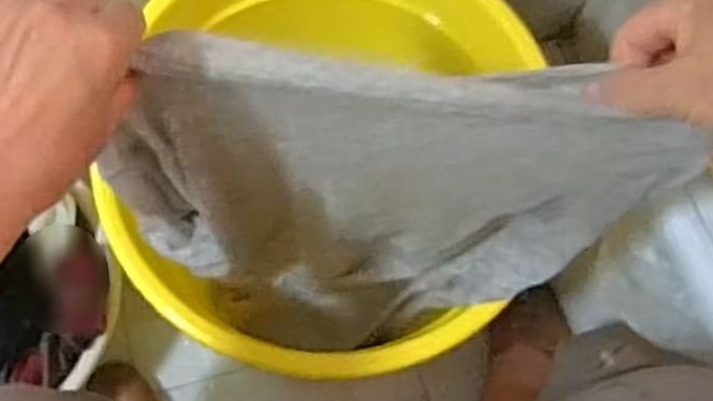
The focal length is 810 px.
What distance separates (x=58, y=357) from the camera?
73.5 centimetres

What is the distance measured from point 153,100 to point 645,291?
439 millimetres

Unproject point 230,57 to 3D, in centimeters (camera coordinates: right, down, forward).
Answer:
(-6.0, -6.8, 37.9)

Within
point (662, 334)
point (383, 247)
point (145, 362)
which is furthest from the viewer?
point (145, 362)

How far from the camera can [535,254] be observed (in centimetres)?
54.3

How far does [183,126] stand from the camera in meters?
0.45

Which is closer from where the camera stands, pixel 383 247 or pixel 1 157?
pixel 1 157

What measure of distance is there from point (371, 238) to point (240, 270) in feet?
0.45

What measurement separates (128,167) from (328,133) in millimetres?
123

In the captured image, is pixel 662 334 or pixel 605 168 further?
pixel 662 334

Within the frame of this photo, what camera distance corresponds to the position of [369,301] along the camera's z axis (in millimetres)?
642

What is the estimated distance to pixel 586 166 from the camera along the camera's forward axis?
1.412 ft

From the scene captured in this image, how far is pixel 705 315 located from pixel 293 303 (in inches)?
12.57

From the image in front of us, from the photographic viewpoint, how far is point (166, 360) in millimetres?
895

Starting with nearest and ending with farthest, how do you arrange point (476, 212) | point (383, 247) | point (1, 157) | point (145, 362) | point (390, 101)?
point (1, 157) → point (390, 101) → point (476, 212) → point (383, 247) → point (145, 362)

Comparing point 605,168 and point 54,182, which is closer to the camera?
point 54,182

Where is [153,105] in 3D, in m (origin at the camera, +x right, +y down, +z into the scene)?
(-0.110, -0.051, 0.431)

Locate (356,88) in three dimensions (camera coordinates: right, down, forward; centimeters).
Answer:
(0.0, -5.3, 38.6)

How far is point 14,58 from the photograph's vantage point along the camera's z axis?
31.5 centimetres

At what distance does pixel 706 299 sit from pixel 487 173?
0.24m

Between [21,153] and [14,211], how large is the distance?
0.91 inches

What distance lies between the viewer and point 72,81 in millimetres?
322

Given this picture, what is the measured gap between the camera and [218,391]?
855 millimetres
